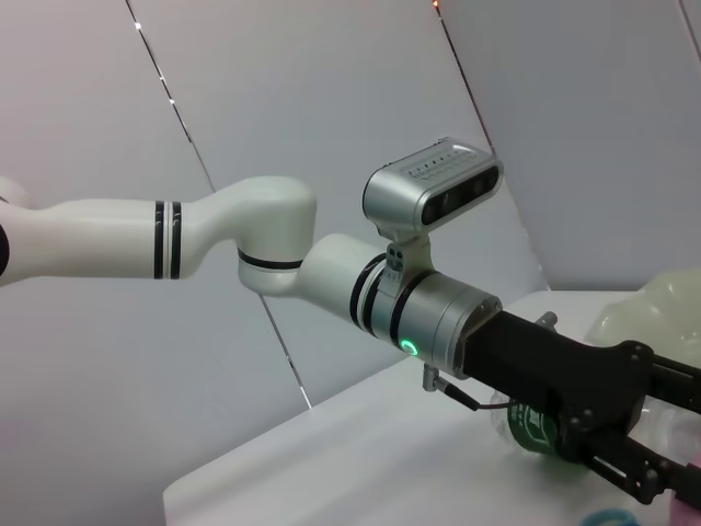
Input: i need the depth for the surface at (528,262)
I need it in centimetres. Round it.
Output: 102 cm
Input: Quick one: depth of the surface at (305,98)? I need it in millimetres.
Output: 918 mm
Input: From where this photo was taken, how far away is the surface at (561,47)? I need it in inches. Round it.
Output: 30 in
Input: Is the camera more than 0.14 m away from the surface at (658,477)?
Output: yes
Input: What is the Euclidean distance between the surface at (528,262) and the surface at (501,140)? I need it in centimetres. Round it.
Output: 19 cm
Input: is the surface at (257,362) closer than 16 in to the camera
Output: no
